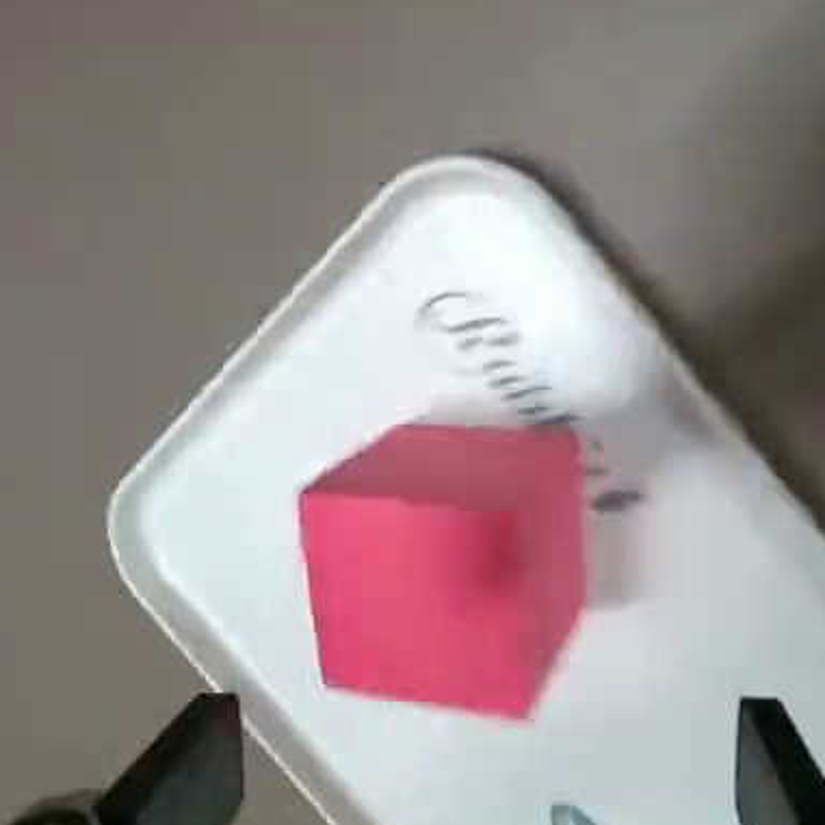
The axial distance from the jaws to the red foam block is 2.0 in.
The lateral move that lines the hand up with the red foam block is 0.6 in left.
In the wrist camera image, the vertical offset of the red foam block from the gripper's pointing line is 0.8 in up.
